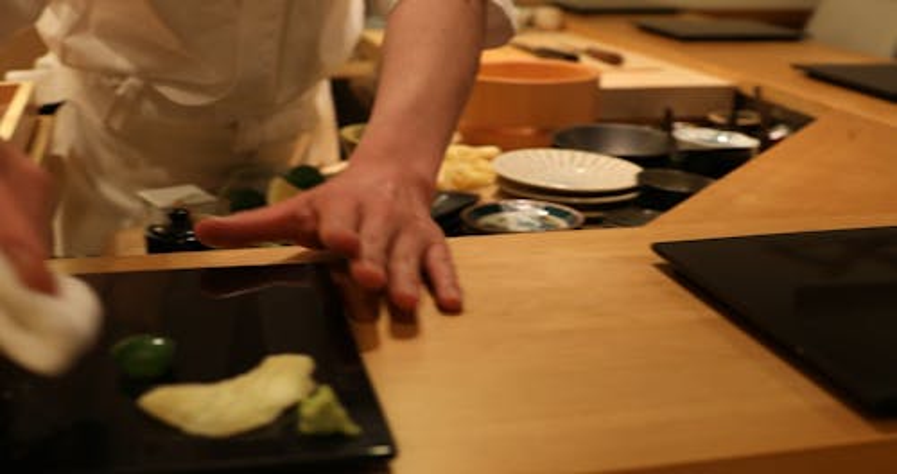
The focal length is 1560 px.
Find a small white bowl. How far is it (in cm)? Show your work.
Location: (714, 139)
Edge pixels: (673, 133), (759, 144)
Size in the image = sqrt((759 - 673)^2 + (144 - 133)^2) = 87 px
Actual size: about 9.6 cm
Depth = focal length * actual size / size in the image = 1560 * 9.6 / 87 = 172.1 cm
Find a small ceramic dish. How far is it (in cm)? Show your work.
Location: (521, 216)
Edge pixels: (461, 218), (583, 216)
Size in the image = sqrt((583 - 461)^2 + (218 - 216)^2) = 122 px
Actual size: about 11.5 cm
Depth = focal length * actual size / size in the image = 1560 * 11.5 / 122 = 147.0 cm
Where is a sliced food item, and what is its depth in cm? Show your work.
Location: (234, 397)
Edge pixels: (149, 413), (313, 379)
Size in the image = sqrt((313 - 149)^2 + (413 - 379)^2) = 167 px
Actual size: about 11.3 cm
Depth = focal length * actual size / size in the image = 1560 * 11.3 / 167 = 105.6 cm
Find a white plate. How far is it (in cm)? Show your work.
Location: (567, 169)
Edge pixels: (492, 164), (635, 175)
Size in the image = sqrt((635 - 492)^2 + (175 - 164)^2) = 143 px
Actual size: about 14.7 cm
Depth = focal length * actual size / size in the image = 1560 * 14.7 / 143 = 160.4 cm
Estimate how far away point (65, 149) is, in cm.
178.1
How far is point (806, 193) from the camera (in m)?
1.472
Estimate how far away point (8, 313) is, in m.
1.023
